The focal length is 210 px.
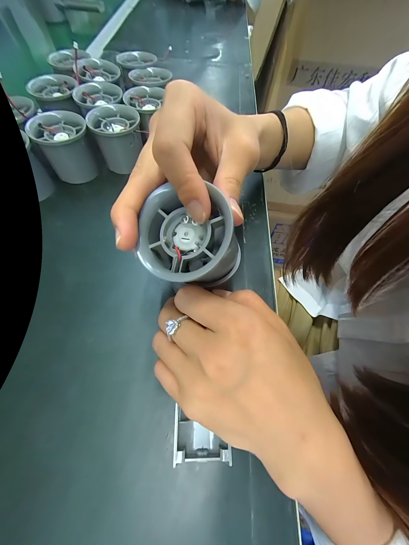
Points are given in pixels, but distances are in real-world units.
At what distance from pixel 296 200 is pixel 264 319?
624 millimetres

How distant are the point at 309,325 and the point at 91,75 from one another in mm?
476

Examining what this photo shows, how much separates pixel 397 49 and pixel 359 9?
87 mm

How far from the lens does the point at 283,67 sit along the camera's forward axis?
36.2cm

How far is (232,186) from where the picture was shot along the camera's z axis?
12.4 cm

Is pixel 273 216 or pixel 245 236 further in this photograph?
pixel 273 216

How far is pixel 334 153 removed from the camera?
25.4 cm

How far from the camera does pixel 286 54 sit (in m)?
0.353

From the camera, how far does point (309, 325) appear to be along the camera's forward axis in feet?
1.109

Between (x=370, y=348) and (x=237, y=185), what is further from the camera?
(x=370, y=348)

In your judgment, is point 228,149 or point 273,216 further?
point 273,216

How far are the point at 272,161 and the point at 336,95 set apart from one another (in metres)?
0.128

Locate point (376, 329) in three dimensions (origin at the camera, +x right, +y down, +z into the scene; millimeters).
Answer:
(167, 56, 203)

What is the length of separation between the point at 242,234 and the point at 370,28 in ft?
1.306

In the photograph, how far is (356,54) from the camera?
340 mm

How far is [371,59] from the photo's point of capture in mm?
343

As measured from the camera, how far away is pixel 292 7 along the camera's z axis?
1.003 ft

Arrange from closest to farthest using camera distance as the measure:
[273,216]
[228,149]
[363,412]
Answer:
[228,149]
[363,412]
[273,216]

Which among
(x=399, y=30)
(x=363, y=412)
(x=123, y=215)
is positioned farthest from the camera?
(x=399, y=30)

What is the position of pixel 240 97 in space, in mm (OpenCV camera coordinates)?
(64, -311, 372)

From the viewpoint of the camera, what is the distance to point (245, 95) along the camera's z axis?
38.1cm

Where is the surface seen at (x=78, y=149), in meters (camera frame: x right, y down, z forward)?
(-0.135, -0.133, 0.225)

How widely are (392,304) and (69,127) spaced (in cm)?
37.1
